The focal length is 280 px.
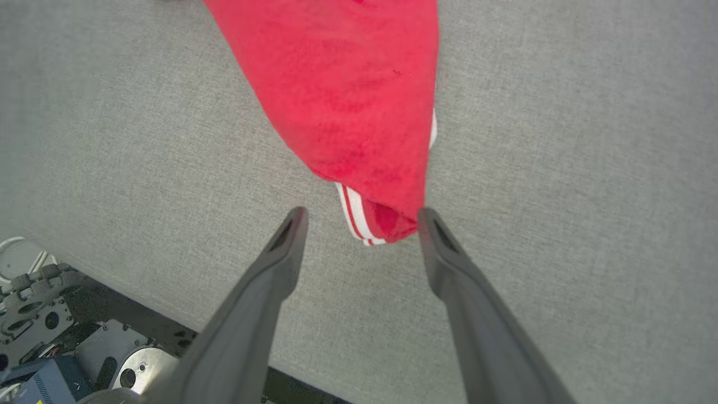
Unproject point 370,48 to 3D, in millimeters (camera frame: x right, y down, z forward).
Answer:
(8, -95, 173)

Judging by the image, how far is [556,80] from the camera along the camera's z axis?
0.182 meters

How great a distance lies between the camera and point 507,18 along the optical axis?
0.194m

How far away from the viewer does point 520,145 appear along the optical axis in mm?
175

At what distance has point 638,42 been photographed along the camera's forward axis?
0.189 metres

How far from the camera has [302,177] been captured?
0.598 feet

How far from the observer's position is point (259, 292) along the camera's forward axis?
0.240 feet

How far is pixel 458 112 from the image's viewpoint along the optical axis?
0.592 ft

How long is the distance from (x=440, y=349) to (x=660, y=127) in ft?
0.686

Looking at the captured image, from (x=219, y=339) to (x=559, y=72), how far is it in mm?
240

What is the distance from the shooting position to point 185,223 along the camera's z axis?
188mm

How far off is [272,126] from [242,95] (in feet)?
0.109

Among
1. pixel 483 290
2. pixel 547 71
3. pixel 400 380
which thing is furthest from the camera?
pixel 547 71

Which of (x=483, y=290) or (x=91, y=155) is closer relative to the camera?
(x=483, y=290)

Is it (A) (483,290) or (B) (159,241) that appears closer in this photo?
(A) (483,290)

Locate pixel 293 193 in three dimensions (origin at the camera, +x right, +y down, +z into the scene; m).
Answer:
(-0.042, -0.004, 0.182)

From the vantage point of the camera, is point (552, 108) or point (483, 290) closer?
point (483, 290)

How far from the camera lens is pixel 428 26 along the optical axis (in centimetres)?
18.2

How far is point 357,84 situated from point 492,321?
0.141 m

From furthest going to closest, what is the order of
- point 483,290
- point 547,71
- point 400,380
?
point 547,71 → point 400,380 → point 483,290

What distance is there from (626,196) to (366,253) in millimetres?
168

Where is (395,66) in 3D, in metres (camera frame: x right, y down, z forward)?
(0.023, -0.082, 0.170)

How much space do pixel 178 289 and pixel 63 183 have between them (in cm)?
12.9
